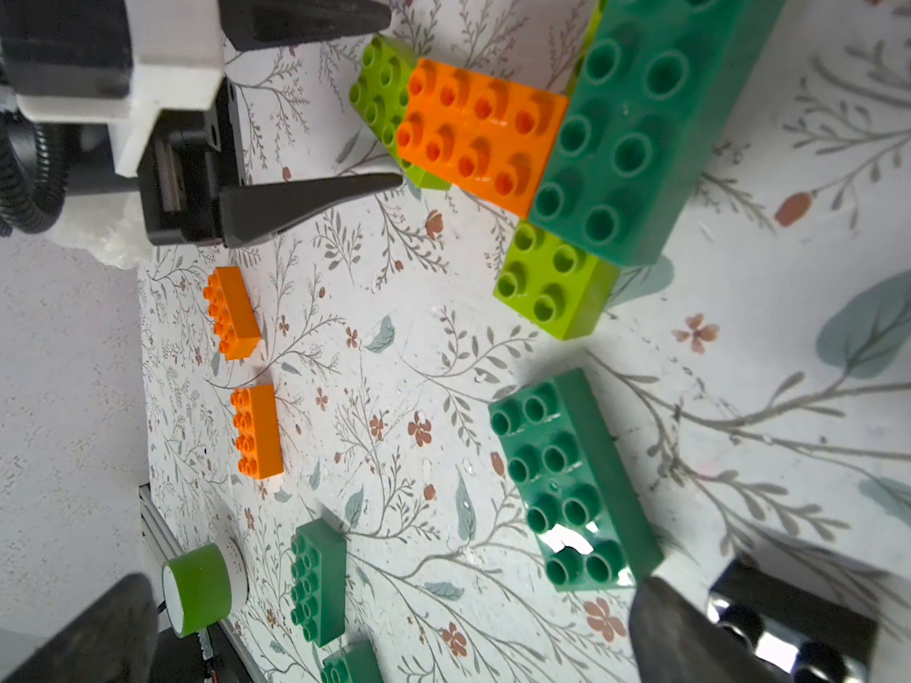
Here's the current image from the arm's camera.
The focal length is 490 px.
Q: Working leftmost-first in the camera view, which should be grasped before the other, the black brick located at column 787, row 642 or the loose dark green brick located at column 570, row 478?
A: the loose dark green brick
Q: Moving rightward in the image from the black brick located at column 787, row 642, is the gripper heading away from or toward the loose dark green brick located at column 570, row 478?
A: away from
